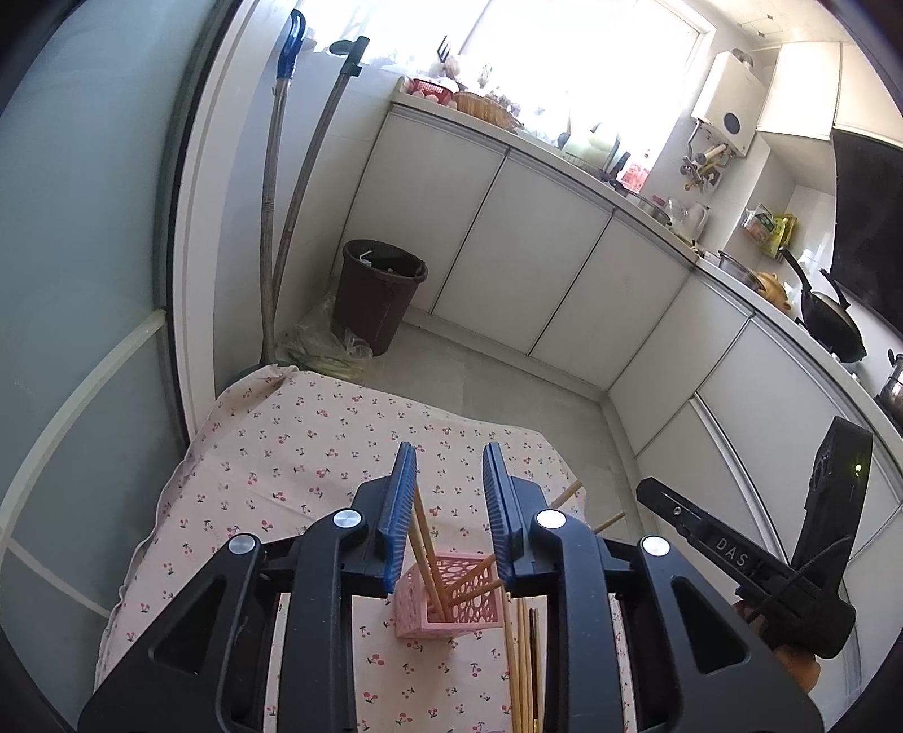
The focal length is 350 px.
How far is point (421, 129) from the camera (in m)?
0.890
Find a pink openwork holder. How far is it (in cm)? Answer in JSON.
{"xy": [452, 606], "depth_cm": 28.3}
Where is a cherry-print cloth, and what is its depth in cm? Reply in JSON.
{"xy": [316, 451], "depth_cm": 42.7}
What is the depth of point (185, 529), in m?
0.262
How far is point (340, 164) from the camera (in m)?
0.787
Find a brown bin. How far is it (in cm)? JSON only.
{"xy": [378, 294], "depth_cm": 91.3}
